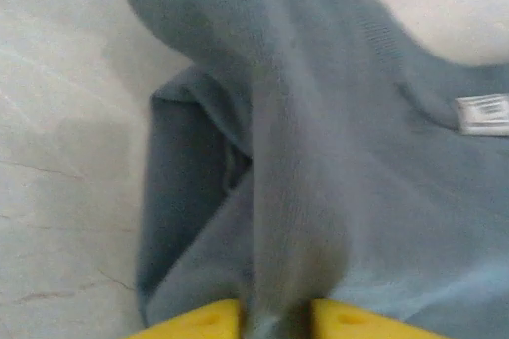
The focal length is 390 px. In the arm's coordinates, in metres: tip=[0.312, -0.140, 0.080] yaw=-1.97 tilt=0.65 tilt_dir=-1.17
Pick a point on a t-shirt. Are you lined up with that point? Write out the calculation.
T-shirt: pixel (314, 169)
Going straight down, the gripper lands at: (277, 320)
Gap right in the image ≈ 0.009 m
Gap up in the image ≈ 0.035 m
Image right, in the arm's axes = (cos(yaw), sin(yaw)) = (cos(-1.97), sin(-1.97)) = (-0.389, -0.921)
Image up, in the arm's axes = (-sin(yaw), cos(yaw)) = (0.921, -0.389)
Move = gap right × image right + gap up × image up = 0.009 × (-0.389, -0.921) + 0.035 × (0.921, -0.389) = (0.029, -0.022) m
New position = tip + move = (0.312, -0.140) + (0.029, -0.022) = (0.341, -0.162) m
Distance to move = √(0.029² + (-0.022)²) = 0.036 m
Lined up (within 0.02 m)? 0.036 ≥ 0.02, so no
